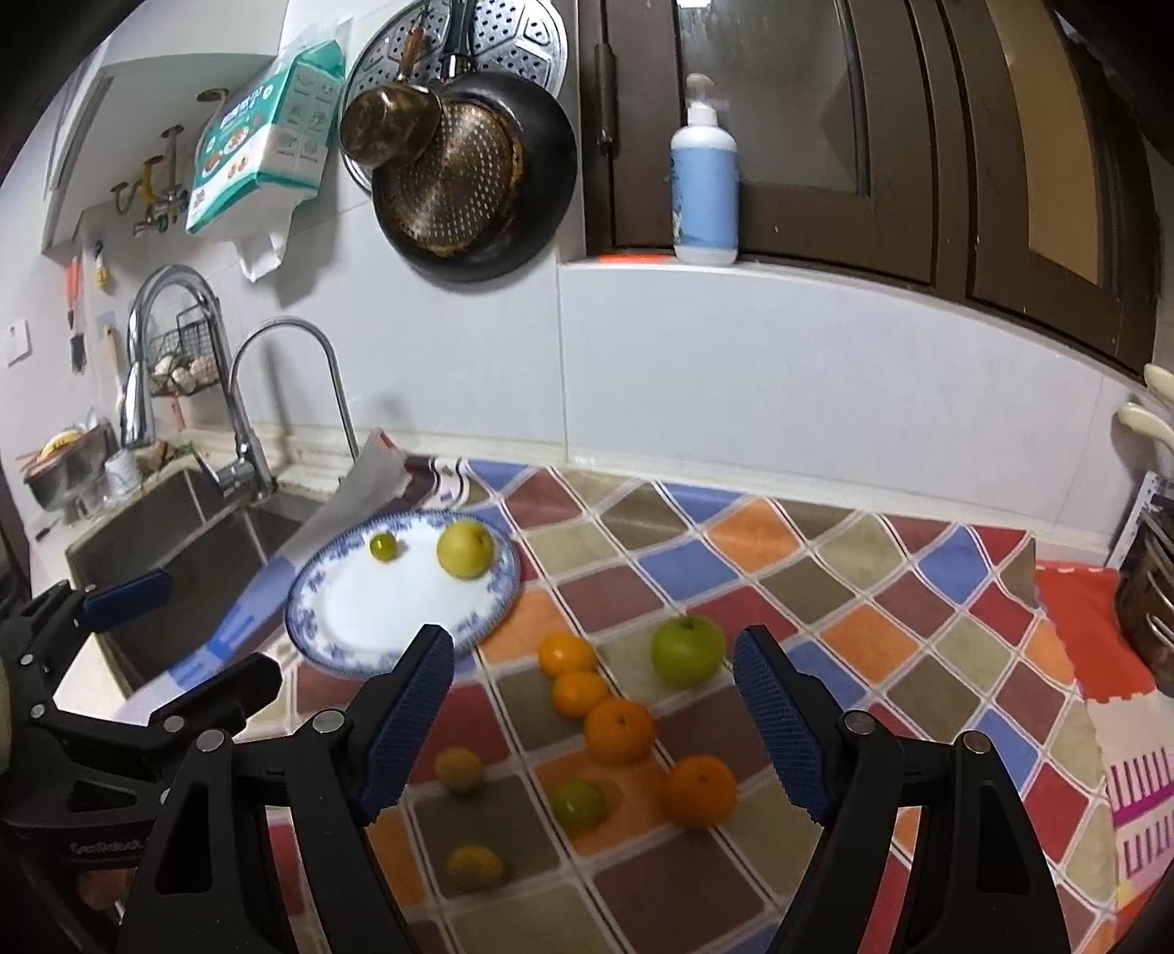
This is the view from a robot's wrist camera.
If you rotated the image a full 360 degrees, which side of the green fruit near (690, 643) would the green apple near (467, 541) be on, right or left?
left
If a gripper meant to grasp the leftmost of the green apple or the green fruit near (690, 643) in the image slipped onto the other one, which did it end up grasping?
the green fruit
If a radar at the camera scanned the scene, which of the orange near (617, 730) or the green apple would give the longer echo delay?
the green apple
